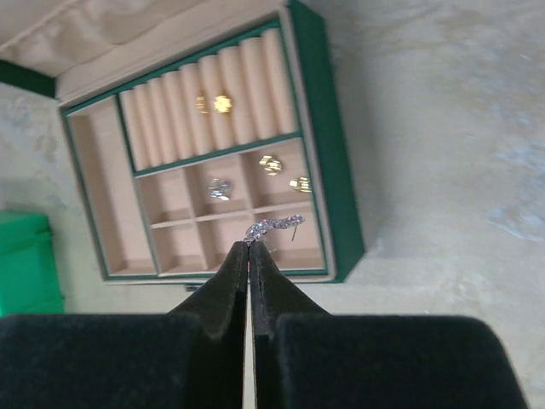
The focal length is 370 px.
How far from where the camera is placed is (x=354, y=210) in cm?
26.7

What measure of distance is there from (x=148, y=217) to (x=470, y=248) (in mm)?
234

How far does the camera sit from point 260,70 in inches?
8.91

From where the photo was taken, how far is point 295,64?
21.1 centimetres

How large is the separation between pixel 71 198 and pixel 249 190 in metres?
0.28

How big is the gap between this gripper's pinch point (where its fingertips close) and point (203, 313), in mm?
73

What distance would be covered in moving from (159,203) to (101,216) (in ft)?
0.22

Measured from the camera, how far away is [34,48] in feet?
0.84

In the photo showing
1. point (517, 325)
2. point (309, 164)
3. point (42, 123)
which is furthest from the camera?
point (42, 123)

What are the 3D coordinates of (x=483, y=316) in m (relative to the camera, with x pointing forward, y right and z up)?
(0.251, 0.140, -0.075)

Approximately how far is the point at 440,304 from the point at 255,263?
198mm

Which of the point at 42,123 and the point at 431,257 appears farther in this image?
the point at 42,123

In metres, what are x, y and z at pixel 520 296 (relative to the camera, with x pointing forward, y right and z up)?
(0.239, 0.157, -0.058)

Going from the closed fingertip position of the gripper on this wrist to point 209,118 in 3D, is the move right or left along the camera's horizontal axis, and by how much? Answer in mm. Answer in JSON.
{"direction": "left", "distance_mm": 34}

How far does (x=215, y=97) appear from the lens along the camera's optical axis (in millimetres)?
243

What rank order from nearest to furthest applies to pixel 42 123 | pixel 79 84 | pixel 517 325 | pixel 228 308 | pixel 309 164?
pixel 228 308, pixel 309 164, pixel 517 325, pixel 79 84, pixel 42 123

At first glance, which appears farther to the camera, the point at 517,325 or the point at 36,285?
the point at 36,285

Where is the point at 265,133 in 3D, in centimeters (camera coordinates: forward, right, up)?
(23.3, -0.5, 4.5)

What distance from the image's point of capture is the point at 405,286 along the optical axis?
0.887ft

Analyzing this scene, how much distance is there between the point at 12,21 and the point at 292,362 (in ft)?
0.96

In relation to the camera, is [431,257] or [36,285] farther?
[36,285]

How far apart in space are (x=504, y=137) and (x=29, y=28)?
31.0 cm

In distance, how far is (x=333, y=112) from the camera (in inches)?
9.89

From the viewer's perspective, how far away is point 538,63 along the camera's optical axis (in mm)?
213

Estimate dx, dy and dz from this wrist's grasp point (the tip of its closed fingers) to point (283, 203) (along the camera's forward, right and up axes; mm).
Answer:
(101, 16, 19)

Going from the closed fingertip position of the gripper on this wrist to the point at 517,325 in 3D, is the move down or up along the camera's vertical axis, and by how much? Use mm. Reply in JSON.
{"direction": "down", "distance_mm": 60}

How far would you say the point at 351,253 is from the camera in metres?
0.25
